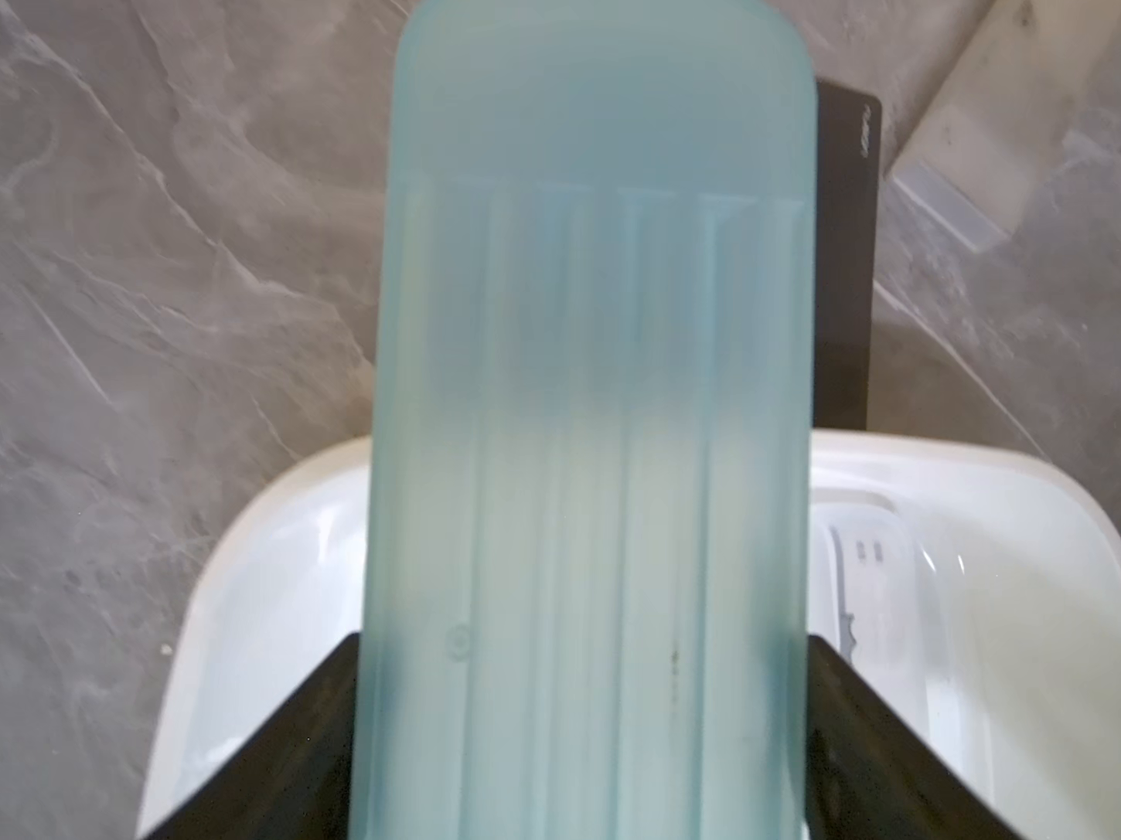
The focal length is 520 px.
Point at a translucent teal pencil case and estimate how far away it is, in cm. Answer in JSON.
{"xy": [581, 669], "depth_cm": 7.8}
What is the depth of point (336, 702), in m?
0.079
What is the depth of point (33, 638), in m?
0.212
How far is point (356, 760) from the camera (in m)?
0.076
